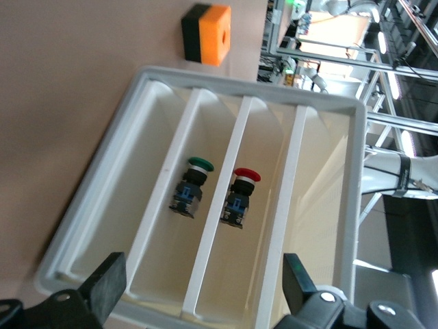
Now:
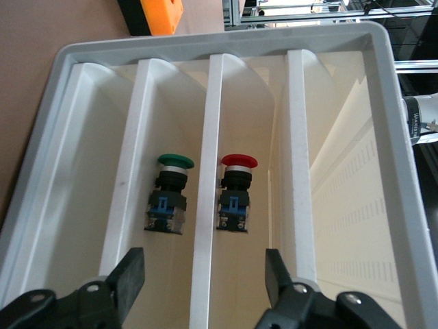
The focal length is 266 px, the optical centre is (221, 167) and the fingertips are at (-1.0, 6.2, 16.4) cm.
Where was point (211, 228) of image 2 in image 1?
[218, 218]
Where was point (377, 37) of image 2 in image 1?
[359, 111]
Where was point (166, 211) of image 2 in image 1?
[187, 197]
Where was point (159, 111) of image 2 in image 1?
[198, 125]
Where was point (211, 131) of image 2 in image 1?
[233, 149]
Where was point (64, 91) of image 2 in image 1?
[136, 98]
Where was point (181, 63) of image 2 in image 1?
[221, 95]
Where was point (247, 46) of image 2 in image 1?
[270, 95]
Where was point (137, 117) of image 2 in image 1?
[185, 127]
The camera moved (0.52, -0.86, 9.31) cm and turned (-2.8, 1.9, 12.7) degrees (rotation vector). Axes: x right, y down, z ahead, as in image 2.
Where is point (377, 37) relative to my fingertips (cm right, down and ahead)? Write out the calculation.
Match in image 1: (359, 111)
Lens distortion: small
Corrected for the turn = (359, 111) rotated by (2.8, -1.9, -12.7) degrees = (333, 70)
Parallax in x = 333 - 377 = -44 px
Pixels from centre = 333 - 221 = 112 px
Depth = (focal length * move right - pixels from centre * move ahead) / parallax = (266 * 0.52 - 112 * 9.31) / (-44) = (138.32 - 1042.72) / (-44) = -904.4 / (-44) = 20.6 cm
Right of the camera ~ 12.3 cm
Down from the camera ~ -10.1 cm
From the fingertips = (right, down, depth) - fingertips = (12.3, -10.1, 20.6) - (-1.0, 6.2, 16.4) = (13.3, -16.3, 4.2) cm
Would closing now pinch that exact spot? no
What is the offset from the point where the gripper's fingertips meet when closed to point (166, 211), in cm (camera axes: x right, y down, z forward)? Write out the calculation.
Match in image 1: (187, 197)
Lens distortion: small
Corrected for the turn = (187, 197) rotated by (2.8, -1.9, -12.7) degrees = (184, 192)
Parallax in y = 192 - 211 = -19 px
Pixels from centre = 192 - 167 = 25 px
Depth = (focal length * move down - pixels from centre * move ahead) / parallax = (266 * (-0.86) - 25 * 9.31) / (-19) = (-228.76 - 232.75) / (-19) = -461.51 / (-19) = 24.3 cm
Right of the camera = (x - centre x) * depth / focal length = (166 - 221) * 24.3 / 266 = -5.0 cm
Down from the camera = (y - centre y) * depth / focal length = (211 - 167) * 24.3 / 266 = 4.0 cm
From the fingertips = (right, down, depth) - fingertips = (-5.0, 4.0, 24.3) - (-1.0, 6.2, 16.4) = (-4.0, -2.2, 7.9) cm
Would closing now pinch that exact spot? no
